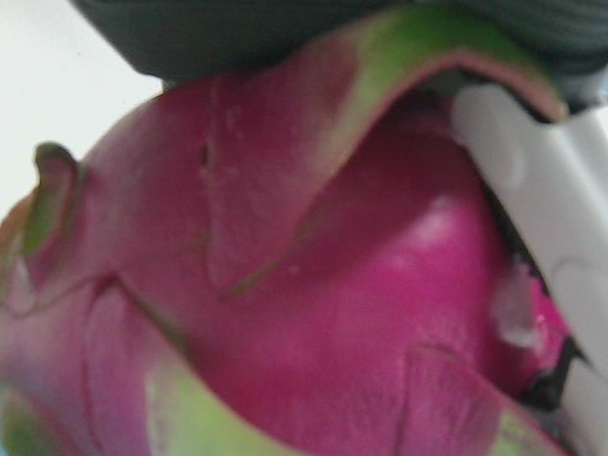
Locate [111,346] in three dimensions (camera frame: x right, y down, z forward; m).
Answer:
(-0.031, 0.019, 0.086)

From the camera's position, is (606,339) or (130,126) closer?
(606,339)

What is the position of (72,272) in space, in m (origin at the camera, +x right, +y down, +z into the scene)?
(-0.041, 0.008, 0.093)

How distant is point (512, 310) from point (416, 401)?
2.4 centimetres

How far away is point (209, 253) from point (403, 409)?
0.125 ft

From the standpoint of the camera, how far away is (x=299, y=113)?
0.08m

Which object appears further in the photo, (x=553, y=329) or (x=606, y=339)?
(x=553, y=329)

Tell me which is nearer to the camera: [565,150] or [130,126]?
[565,150]

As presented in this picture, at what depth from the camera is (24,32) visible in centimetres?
57.6

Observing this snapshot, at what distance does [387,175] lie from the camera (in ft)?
0.28

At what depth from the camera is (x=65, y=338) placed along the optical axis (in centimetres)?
9.1

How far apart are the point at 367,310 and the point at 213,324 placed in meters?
0.02

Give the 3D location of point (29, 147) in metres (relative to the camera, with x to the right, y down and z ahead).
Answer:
(-0.246, -0.073, 0.479)

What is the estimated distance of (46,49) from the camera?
0.59m

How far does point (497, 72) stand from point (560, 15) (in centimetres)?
1.0

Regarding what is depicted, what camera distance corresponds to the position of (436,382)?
84 mm

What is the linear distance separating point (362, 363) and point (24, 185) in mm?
440

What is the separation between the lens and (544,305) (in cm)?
9.7

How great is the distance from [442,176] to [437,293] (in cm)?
1.8

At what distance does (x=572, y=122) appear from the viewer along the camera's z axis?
0.07 meters

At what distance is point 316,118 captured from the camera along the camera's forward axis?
7.8 centimetres
